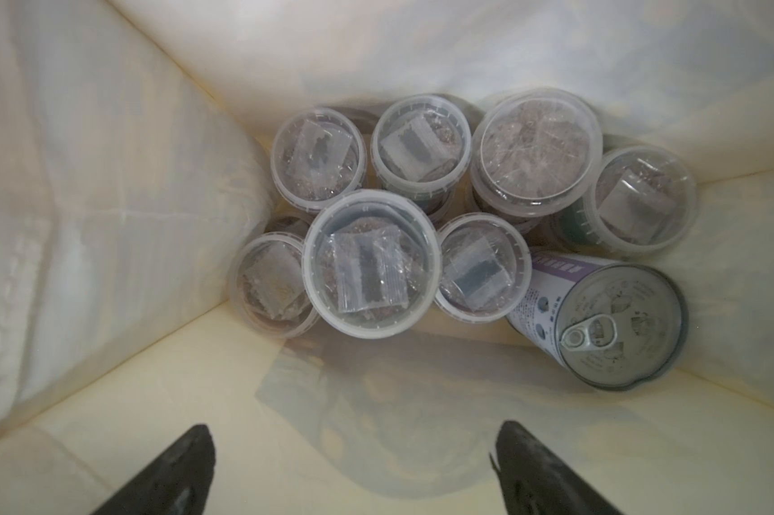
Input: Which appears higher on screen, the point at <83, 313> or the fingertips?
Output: The point at <83, 313>
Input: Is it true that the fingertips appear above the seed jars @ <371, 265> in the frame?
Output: No
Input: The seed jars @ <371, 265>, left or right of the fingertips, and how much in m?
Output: Right by 0.008 meters
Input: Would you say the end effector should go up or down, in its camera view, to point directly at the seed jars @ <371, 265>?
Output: Up
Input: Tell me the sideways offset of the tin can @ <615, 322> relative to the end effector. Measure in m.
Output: Right by 0.155 meters
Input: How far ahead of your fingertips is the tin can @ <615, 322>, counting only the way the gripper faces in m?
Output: Around 0.086 meters
